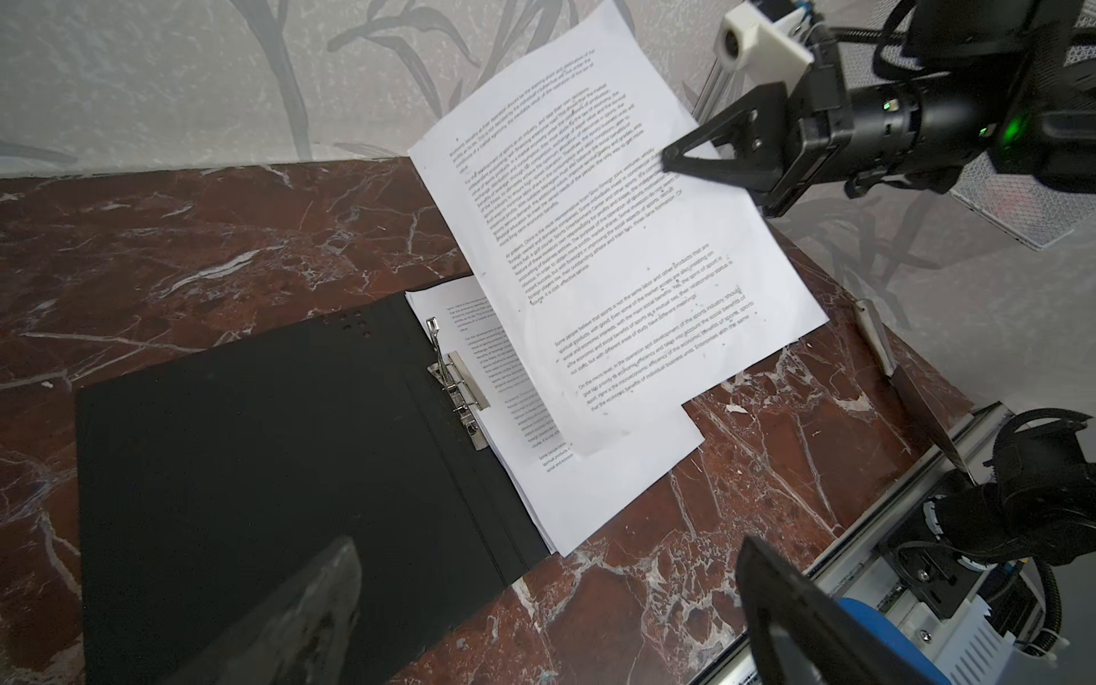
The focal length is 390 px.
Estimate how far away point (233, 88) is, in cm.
49.3
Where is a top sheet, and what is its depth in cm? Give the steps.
Pixel: (645, 289)
Edge pixels: (500, 73), (703, 390)
Size in the image = sqrt((703 - 500)^2 + (390 - 73)^2) = 376 px
Actual size: about 29.0 cm
Distance = focal length * actual size / size in the image = 390 * 29.0 / 376 = 30.1 cm
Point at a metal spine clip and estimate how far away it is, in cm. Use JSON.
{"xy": [447, 369], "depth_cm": 39.9}
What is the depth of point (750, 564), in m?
0.087
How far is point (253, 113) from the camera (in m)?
0.519
